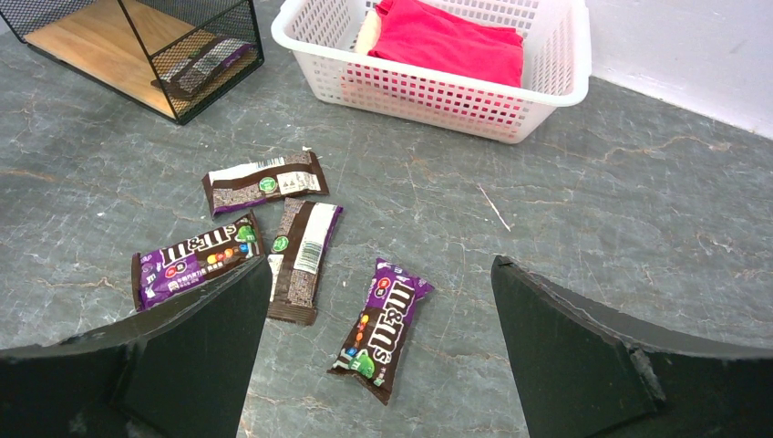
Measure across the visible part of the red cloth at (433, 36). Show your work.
Physical span ≈ 23.0 cm
Endpoints: (363, 21), (523, 56)
Span in pixels = √((523 − 363)² + (56 − 21)²) = 164 px
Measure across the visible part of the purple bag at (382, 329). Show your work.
Physical span ≈ 9.8 cm
Endpoints: (362, 377), (407, 272)
Span in pixels = √((407 − 362)² + (377 − 272)²) = 114 px
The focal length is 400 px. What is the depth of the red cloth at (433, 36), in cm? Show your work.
Depth = focal length × physical span ÷ span in pixels = 400 × 23.0 ÷ 164 = 56.1 cm
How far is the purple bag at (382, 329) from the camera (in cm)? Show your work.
Depth = focal length × physical span ÷ span in pixels = 400 × 9.8 ÷ 114 = 34.4 cm
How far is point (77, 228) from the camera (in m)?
0.398
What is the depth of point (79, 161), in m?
0.445
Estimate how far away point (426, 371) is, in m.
0.340
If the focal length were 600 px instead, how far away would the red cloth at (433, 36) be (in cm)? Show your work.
Depth = focal length × physical span ÷ span in pixels = 600 × 23.0 ÷ 164 = 84.1 cm
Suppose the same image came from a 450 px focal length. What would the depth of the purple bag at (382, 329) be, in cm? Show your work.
Depth = focal length × physical span ÷ span in pixels = 450 × 9.8 ÷ 114 = 38.7 cm
